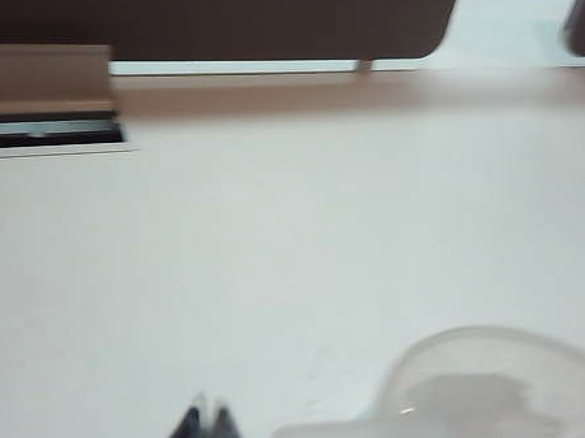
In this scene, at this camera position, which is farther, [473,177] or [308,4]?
[308,4]

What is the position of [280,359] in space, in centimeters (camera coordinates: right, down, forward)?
(-0.8, 8.8, 37.5)

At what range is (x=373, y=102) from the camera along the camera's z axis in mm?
686

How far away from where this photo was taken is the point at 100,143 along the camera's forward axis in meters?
0.533

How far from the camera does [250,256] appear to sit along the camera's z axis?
445 millimetres

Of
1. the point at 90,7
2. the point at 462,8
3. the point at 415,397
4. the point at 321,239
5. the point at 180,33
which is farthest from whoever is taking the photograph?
the point at 462,8

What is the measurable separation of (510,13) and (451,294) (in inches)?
30.42

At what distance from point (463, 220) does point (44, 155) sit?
1.216 ft

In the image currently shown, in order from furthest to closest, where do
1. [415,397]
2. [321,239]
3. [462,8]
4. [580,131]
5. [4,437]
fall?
[462,8] → [580,131] → [321,239] → [4,437] → [415,397]

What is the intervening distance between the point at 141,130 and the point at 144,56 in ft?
0.353

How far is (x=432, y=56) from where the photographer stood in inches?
32.58

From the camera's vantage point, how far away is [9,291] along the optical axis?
0.382 metres

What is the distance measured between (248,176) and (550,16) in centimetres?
79.7

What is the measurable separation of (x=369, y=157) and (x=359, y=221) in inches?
4.31

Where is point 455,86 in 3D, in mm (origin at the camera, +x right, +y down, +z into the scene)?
(207, -169, 756)

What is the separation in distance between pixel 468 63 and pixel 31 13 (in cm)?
56.9

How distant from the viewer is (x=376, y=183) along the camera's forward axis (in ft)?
1.804

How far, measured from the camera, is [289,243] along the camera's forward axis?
465mm

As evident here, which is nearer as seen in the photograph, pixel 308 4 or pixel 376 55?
pixel 308 4

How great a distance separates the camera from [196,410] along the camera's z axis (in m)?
0.338

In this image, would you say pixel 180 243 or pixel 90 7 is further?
pixel 90 7

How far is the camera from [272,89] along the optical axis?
676 mm

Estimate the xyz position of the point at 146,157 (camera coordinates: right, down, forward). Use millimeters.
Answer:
(-133, -55, 528)
